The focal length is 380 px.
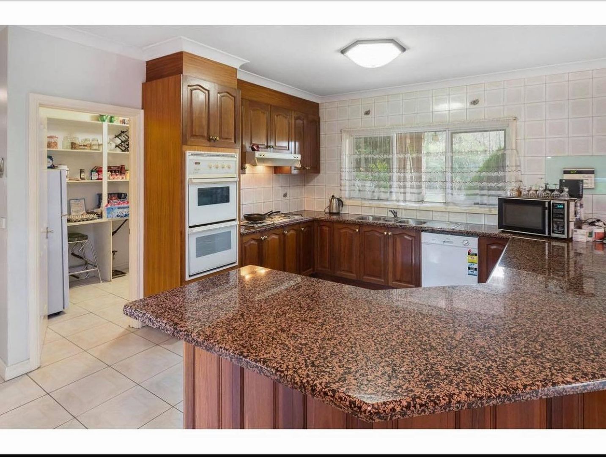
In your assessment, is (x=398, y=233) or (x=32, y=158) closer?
(x=32, y=158)

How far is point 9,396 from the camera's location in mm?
2307

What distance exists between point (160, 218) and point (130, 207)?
0.32 meters

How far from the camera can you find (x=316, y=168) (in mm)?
4996

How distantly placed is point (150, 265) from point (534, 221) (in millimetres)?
3282

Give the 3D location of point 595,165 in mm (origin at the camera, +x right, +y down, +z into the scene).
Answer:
(2623, -563, 3393)

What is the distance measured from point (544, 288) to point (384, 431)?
142 cm

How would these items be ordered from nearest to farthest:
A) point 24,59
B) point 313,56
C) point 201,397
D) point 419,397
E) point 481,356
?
point 419,397 < point 481,356 < point 201,397 < point 24,59 < point 313,56

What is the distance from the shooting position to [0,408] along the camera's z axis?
2.19 m

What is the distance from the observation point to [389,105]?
175 inches

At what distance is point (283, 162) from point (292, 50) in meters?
1.32

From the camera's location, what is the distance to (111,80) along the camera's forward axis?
292 cm

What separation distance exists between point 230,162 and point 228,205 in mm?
375

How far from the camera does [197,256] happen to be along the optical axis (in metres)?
3.11

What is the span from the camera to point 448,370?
903 millimetres

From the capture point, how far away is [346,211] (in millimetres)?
4926

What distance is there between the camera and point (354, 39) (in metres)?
2.84

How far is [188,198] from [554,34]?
9.75 feet

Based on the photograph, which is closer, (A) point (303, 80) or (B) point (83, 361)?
(B) point (83, 361)

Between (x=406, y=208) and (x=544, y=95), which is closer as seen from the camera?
(x=544, y=95)

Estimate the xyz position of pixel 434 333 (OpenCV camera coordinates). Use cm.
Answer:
(39, 31, 112)

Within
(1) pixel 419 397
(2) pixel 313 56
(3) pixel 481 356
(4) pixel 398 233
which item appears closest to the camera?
(1) pixel 419 397

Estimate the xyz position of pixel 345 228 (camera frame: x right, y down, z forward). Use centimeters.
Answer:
(49, 0, 437)
